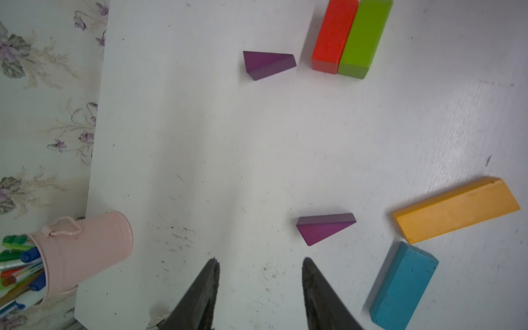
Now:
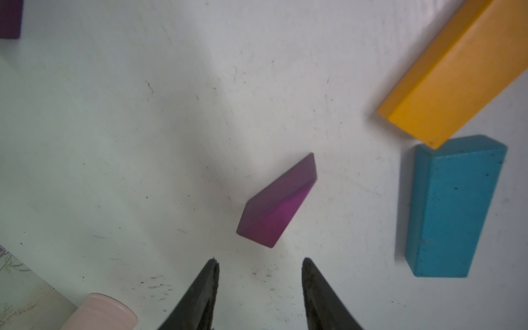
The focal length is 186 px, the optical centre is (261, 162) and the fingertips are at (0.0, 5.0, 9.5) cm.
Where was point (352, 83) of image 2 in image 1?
[386, 195]
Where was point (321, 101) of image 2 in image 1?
[369, 193]
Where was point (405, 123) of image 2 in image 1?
[402, 224]
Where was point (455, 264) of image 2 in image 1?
[397, 322]
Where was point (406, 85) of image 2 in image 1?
[408, 209]
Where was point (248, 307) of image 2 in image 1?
[236, 296]
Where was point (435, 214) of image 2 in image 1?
[398, 281]
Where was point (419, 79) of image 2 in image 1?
[414, 209]
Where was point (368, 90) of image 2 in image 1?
[392, 202]
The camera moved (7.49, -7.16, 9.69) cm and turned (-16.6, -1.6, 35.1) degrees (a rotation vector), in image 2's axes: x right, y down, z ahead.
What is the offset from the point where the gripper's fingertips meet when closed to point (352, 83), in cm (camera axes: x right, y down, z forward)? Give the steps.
Match in image 1: (386, 195)
Lens distortion: small
With the camera's turn undone = (386, 195) rotated by (16.6, 1.6, -35.1) degrees = (379, 59)
Parallax in x = 379 - 352 = 27 px
Pixels from centre = 379 - 261 = 118 px
Depth = (focal length * move right - pixels from centre * move ahead) / parallax = (186 * 7.49 - 118 * 9.69) / 27 = (1393.14 - 1143.42) / 27 = 249.72 / 27 = 9.2 cm
Right of the camera ~ 4.6 cm
Down from the camera ~ -3.7 cm
From the fingertips = (right, down, depth) - fingertips = (4.6, -3.7, 9.2) - (0.0, 5.0, 9.5) = (4.6, -8.7, -0.3) cm
If I closed now, would that point be between the fingertips? no
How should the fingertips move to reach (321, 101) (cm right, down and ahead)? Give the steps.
Match in image 1: (369, 193)
Lens distortion: small
With the camera's turn undone = (369, 193) rotated by (16.6, 1.6, -35.1) degrees = (362, 68)
Parallax in x = 362 - 321 = 41 px
Pixels from centre = 362 - 261 = 101 px
Depth = (focal length * move right - pixels from centre * move ahead) / parallax = (186 * 7.49 - 101 * 9.69) / 41 = (1393.14 - 978.69) / 41 = 414.45 / 41 = 10.1 cm
Right of the camera ~ 3.3 cm
Down from the camera ~ -3.1 cm
From the fingertips = (right, down, depth) - fingertips = (3.3, -3.1, 10.1) - (0.0, 5.0, 9.5) = (3.3, -8.1, 0.6) cm
If I closed now, would that point be between the fingertips? no
